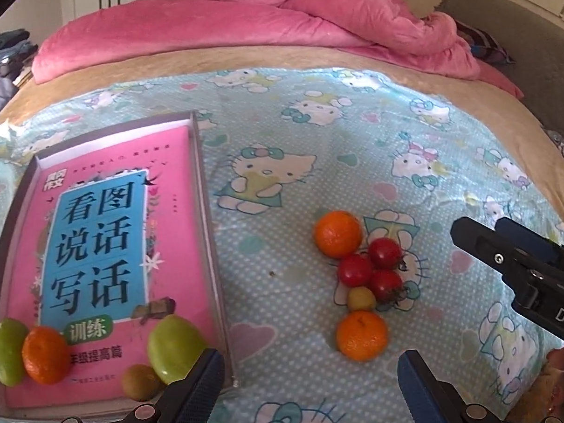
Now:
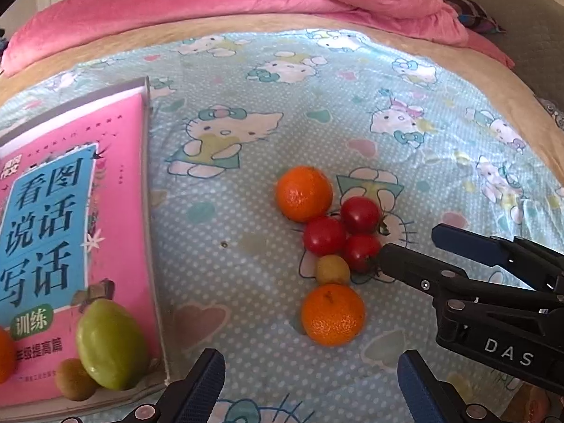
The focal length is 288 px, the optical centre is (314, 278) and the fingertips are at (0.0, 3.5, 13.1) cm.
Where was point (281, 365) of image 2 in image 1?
[319, 375]
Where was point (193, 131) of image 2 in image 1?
[237, 168]
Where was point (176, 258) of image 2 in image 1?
[231, 283]
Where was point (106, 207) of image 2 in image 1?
[163, 232]
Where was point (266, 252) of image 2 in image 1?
[307, 282]
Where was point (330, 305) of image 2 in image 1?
[362, 328]
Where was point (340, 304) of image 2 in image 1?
[369, 327]
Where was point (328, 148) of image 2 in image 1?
[356, 191]
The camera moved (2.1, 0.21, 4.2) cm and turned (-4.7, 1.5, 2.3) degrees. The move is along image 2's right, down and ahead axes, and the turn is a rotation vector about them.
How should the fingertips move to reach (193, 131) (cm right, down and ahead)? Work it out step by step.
Same point in image 1: (237, 168)
Lens distortion: too large to triangulate
Depth by eye ≈ 23.2 cm
Right of the camera ≈ -11.5 cm
Down from the camera ≈ -14.0 cm
From the fingertips = (right, down, depth) − fingertips = (-11.5, -14.0, 23.2) − (0.0, 3.5, 13.1) = (-11.5, -17.5, 10.1) cm
If I closed now, would that point be between the fingertips? no
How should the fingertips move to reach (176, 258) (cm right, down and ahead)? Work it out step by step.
Same point in image 1: (231, 283)
Lens distortion: too large to triangulate
Depth by eye ≈ 17.9 cm
Right of the camera ≈ -9.3 cm
Down from the camera ≈ -1.3 cm
From the fingertips = (right, down, depth) − fingertips = (-9.3, -1.3, 17.9) − (0.0, 3.5, 13.1) = (-9.3, -4.8, 4.8) cm
If I closed now, would that point be between the fingertips? no
